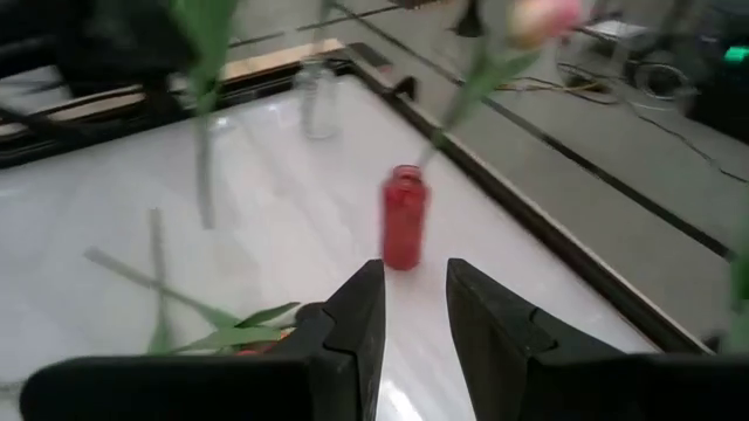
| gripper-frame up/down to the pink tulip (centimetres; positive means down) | -8.7 |
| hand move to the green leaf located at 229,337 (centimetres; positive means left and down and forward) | [+16.2, +19.9, +21.4] |
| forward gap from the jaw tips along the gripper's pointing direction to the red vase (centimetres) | 27.6 |
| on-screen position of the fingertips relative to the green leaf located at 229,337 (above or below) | above |
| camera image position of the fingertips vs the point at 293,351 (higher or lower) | higher |
